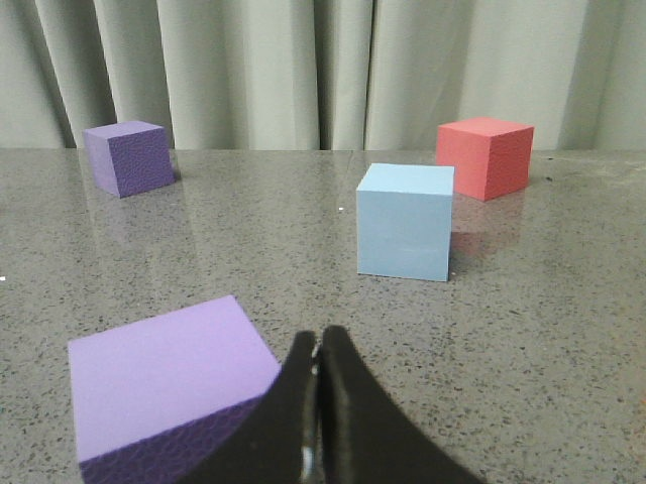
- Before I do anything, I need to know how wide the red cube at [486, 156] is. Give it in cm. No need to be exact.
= 8
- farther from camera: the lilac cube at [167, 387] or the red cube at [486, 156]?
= red cube
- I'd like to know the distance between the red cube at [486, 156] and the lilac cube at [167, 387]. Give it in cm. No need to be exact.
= 36
